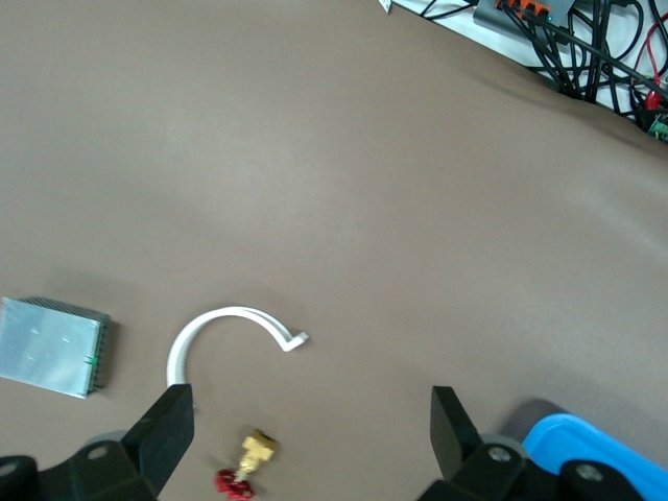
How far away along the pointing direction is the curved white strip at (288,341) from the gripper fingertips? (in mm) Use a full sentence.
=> The axial distance from the jaws to the curved white strip at (288,341) is 310 mm.
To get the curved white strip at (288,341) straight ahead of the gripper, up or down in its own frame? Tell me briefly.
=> Move the gripper down.
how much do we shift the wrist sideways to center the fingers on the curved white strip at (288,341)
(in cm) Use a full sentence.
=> The horizontal offset in the image from the tool tip to the curved white strip at (288,341) is 4.8 cm to the left.
